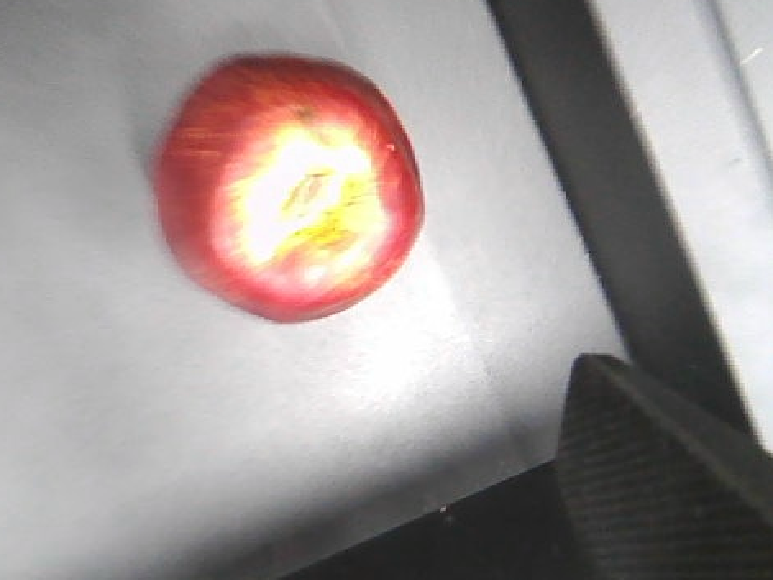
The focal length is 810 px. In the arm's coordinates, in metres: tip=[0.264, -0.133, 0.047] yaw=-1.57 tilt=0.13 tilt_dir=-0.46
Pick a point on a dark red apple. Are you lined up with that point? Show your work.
Dark red apple: at (289, 189)
Spot straight below the gripper: (247, 261)
Offset right in the picture ≈ 0.009 m
Offset up in the picture ≈ 0.019 m
Picture right, in the arm's axes = (cos(yaw), sin(yaw)) = (cos(-1.57), sin(-1.57)) = (0.001, -1.000)
Picture up, in the arm's axes = (-sin(yaw), cos(yaw)) = (1.000, 0.001)
Move = offset right × picture right + offset up × picture up = 0.009 × (0.001, -1.000) + 0.019 × (1.000, 0.001) = (0.019, -0.009) m
New position = tip + move = (0.264, -0.133) + (0.019, -0.009) = (0.283, -0.142) m
Distance to move = √(0.019² + (-0.009)²) = 0.021 m
Lined up (within 0.02 m)? 0.021 ≥ 0.02, so no
